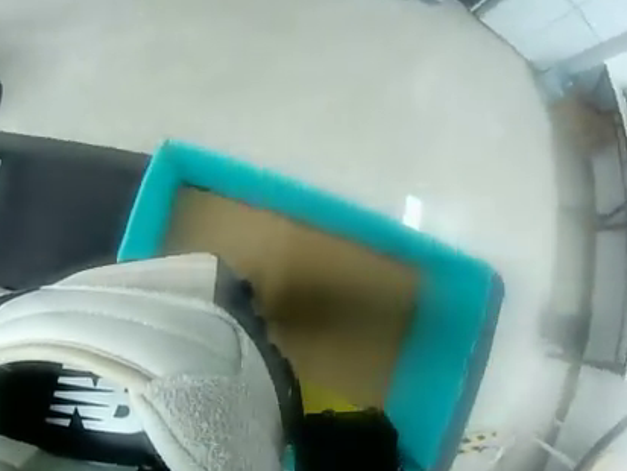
For the teal shoebox at [453, 335] versus the spot at [219, 6], closer to the camera is the teal shoebox at [453, 335].
The Euclidean distance from the teal shoebox at [453, 335] to the spot at [466, 61] measures 2.06 m.
The Euclidean distance from the spot at [527, 256] to the spot at [79, 166] measures 2.20 m.
